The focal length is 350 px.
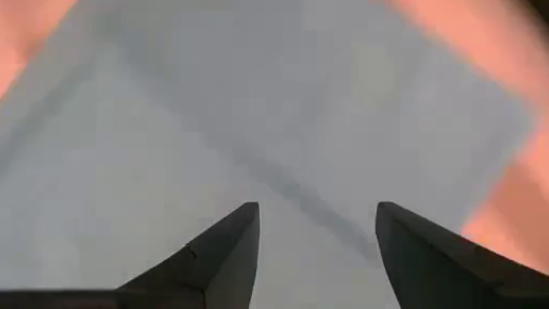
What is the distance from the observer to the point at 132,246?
0.173 metres

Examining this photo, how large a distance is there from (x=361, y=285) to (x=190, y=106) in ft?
0.415

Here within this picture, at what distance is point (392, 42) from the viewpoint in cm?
18.3

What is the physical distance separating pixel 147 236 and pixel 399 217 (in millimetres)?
130

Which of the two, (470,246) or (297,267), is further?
(297,267)

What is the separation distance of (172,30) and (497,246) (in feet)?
0.672

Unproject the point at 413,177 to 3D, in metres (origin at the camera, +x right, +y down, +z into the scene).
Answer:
(0.073, 0.012, 0.178)

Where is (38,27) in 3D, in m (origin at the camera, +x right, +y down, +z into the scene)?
(-0.122, -0.066, 0.180)

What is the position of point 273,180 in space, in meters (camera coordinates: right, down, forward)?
(0.000, 0.013, 0.176)

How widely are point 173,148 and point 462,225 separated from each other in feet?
0.509

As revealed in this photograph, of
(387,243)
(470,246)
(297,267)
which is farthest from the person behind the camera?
(297,267)

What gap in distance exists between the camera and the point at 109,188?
0.175 m

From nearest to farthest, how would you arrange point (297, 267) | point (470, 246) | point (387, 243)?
1. point (470, 246)
2. point (387, 243)
3. point (297, 267)

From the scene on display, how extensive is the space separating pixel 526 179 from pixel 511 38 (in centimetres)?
7.7

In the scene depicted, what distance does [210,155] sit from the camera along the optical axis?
0.177 m

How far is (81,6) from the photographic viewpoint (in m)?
0.181

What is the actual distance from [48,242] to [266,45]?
148mm

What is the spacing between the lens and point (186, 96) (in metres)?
0.179

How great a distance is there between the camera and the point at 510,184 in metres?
0.179

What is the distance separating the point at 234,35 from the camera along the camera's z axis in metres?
0.181

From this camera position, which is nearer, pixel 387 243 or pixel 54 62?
pixel 387 243

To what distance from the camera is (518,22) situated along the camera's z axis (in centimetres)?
18.5
